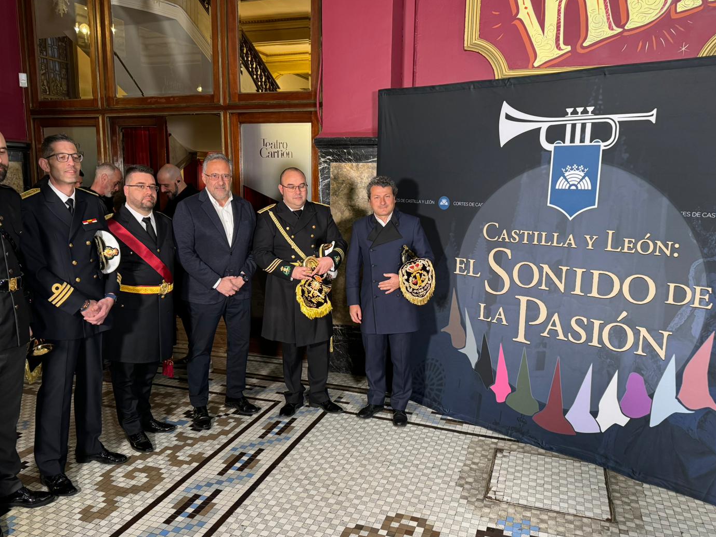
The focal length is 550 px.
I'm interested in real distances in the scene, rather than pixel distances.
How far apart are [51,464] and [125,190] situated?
1425 millimetres

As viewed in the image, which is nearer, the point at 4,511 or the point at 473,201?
the point at 4,511

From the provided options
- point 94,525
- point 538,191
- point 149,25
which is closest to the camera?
point 94,525

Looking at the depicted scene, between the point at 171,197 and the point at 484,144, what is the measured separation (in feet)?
8.27

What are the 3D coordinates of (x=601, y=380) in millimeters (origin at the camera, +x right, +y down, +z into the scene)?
(1303, 599, 2975)

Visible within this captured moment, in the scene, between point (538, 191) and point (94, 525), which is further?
point (538, 191)

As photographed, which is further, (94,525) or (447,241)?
(447,241)

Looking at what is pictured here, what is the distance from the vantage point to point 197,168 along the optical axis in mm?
5351

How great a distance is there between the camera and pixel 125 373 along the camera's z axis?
304 centimetres

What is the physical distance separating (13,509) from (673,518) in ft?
9.95

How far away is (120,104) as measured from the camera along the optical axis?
16.2 ft

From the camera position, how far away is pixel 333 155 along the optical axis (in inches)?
166

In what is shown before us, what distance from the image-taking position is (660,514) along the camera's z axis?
2.58 metres

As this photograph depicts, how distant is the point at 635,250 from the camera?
2828mm

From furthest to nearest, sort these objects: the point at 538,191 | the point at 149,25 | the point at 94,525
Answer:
the point at 149,25 → the point at 538,191 → the point at 94,525

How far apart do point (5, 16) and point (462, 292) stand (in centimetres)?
471

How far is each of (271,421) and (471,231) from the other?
1.72 meters

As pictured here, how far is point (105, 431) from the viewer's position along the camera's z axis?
10.8ft

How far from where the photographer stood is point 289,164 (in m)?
4.66

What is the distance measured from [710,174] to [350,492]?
2268mm

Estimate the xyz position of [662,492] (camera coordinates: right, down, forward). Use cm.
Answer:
(152, 112, 278)

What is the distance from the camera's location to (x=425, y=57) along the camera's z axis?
13.4 ft

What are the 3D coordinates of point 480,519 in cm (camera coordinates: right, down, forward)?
(55, 113, 249)
